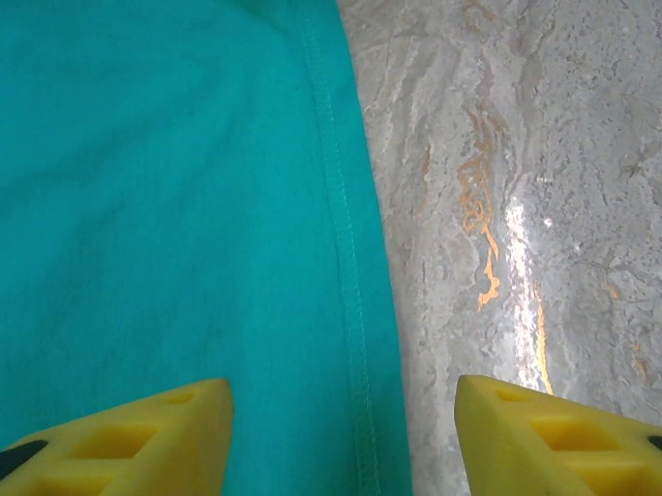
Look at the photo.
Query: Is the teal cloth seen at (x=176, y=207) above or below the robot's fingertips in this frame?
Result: Above
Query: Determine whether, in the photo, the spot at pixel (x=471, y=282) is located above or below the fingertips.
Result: Above
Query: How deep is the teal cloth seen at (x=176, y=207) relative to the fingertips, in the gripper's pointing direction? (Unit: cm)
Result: 7.6
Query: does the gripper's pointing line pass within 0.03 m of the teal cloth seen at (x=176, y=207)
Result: No
